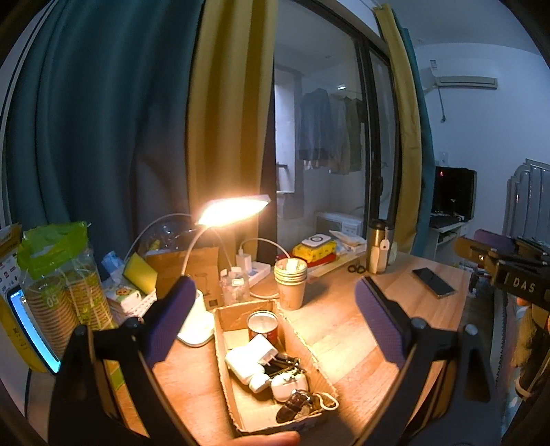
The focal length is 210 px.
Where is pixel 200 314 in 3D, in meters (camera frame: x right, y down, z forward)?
(-0.153, 0.196, 0.398)

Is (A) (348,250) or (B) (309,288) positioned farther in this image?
(A) (348,250)

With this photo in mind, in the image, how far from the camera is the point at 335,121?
5.095 feet

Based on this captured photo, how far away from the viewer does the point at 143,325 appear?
0.213ft

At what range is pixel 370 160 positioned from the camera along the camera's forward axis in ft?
3.88

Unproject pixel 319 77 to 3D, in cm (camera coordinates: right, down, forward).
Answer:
(32.3, -100.3, 118.8)

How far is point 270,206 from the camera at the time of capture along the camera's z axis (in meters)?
0.78

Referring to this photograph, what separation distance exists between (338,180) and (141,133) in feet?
6.48

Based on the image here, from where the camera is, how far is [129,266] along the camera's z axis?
0.30 meters

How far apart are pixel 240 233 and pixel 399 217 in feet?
3.52

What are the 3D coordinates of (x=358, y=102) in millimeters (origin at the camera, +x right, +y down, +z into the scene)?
(671, -942, 1367)

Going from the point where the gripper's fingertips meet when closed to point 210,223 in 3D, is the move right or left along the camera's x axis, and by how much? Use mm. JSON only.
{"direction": "left", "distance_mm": 80}

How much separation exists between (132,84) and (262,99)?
352 millimetres

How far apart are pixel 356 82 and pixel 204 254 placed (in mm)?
1511

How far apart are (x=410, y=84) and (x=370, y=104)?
0.35 metres

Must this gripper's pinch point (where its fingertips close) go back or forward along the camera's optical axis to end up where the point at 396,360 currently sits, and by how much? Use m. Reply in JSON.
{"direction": "back", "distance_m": 0.072}

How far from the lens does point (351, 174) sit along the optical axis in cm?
200.7

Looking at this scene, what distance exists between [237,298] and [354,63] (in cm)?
165.0

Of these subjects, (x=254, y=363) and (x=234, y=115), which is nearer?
(x=254, y=363)

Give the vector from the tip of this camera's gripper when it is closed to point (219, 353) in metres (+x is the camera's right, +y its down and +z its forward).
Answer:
(-0.082, 0.169, 0.142)

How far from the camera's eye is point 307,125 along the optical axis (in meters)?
1.52

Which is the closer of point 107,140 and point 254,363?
point 254,363

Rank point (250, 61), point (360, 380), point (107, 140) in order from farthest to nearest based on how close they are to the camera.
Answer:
1. point (250, 61)
2. point (107, 140)
3. point (360, 380)

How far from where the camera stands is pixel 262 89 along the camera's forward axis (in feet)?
1.66

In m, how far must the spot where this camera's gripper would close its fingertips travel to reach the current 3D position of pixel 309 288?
0.47

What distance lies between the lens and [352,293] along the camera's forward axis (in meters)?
0.52

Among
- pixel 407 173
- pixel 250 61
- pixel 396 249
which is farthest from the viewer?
pixel 407 173
